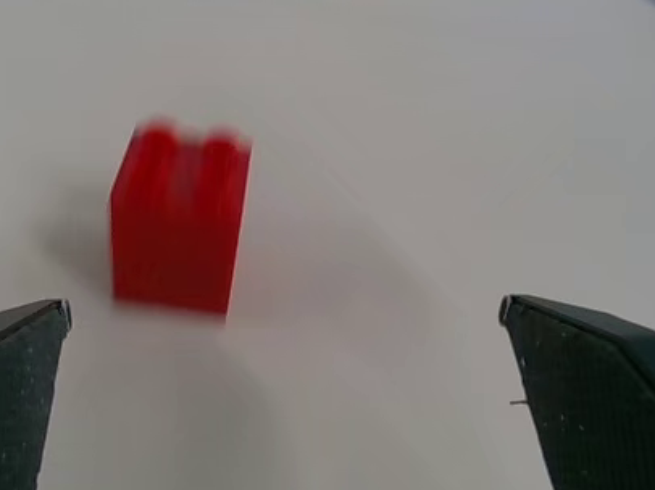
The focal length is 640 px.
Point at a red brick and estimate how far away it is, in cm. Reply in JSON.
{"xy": [179, 220], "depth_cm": 14.8}
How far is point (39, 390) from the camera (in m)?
0.09
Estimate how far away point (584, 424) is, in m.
0.08
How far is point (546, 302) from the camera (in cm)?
9.4
